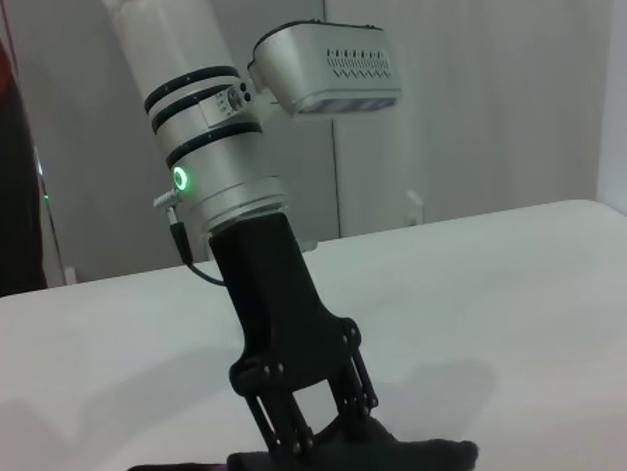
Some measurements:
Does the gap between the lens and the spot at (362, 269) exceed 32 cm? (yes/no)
Yes
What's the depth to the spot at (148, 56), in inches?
17.3 in
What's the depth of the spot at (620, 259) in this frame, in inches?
28.1 in
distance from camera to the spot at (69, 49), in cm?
174.3 cm
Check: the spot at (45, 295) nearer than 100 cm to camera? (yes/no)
Yes
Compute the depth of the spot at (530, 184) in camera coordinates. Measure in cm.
125.0 cm
